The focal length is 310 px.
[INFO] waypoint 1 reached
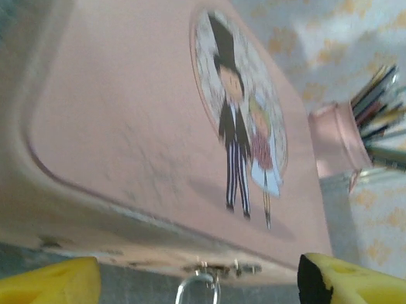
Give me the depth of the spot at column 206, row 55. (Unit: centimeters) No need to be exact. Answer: Measured from the camera, the spot at column 206, row 55 is 16 cm away.
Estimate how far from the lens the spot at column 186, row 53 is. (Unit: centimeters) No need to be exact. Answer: Seen from the camera, the spot at column 186, row 53 lies at a depth of 15 cm.
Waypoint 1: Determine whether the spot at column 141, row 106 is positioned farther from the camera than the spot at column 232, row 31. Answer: No
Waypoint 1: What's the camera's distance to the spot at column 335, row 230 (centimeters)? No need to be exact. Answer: The spot at column 335, row 230 sits 60 cm from the camera.
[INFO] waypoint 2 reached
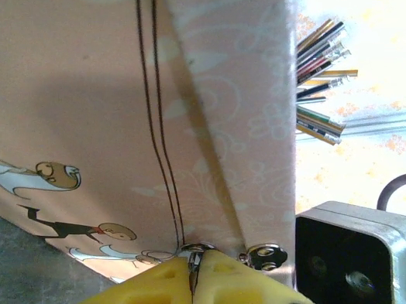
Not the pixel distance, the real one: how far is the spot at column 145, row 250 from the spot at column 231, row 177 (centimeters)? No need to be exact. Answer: The spot at column 145, row 250 and the spot at column 231, row 177 sit about 5 cm from each other.
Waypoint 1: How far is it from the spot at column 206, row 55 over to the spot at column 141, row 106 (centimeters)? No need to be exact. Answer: The vector from the spot at column 206, row 55 to the spot at column 141, row 106 has a length of 7 cm.
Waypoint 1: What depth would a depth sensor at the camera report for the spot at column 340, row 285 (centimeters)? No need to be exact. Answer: The camera sees the spot at column 340, row 285 at a depth of 7 cm.
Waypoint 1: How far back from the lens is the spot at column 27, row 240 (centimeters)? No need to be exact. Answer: The spot at column 27, row 240 has a depth from the camera of 13 cm.
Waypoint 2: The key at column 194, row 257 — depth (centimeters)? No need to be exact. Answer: The picture puts the key at column 194, row 257 at a depth of 9 cm.
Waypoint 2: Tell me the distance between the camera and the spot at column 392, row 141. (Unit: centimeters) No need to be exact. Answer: The spot at column 392, row 141 has a depth from the camera of 78 cm.
